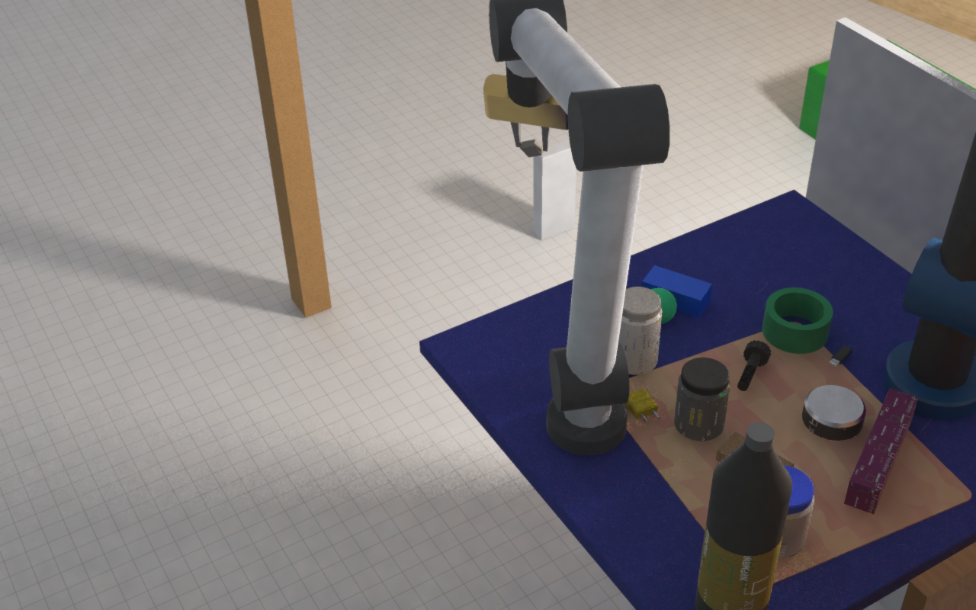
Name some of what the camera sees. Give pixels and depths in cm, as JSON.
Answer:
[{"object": "bolt", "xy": [753, 359], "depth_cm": 186.2}, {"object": "block", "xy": [682, 289], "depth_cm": 197.9}]

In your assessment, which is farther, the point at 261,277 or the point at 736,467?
the point at 261,277

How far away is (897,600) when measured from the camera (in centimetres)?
248.3

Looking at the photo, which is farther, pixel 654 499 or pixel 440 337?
pixel 440 337

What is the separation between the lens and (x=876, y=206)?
2139mm

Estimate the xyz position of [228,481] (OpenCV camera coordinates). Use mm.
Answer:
(-584, 397, 2827)

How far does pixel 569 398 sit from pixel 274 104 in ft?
4.634

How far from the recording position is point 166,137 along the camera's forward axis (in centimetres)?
392.8

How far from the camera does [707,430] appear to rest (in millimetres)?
1753

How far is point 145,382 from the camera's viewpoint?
308.0 centimetres

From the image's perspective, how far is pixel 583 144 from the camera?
133.8cm

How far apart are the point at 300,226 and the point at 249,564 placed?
852 millimetres

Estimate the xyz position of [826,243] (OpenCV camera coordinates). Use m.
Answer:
(0.570, -0.103, 2.120)

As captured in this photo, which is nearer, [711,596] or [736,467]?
[736,467]

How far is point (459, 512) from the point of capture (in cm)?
274.5

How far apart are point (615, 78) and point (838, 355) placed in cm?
241.1

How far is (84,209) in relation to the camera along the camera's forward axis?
143.40 inches

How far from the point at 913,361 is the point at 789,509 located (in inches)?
15.44
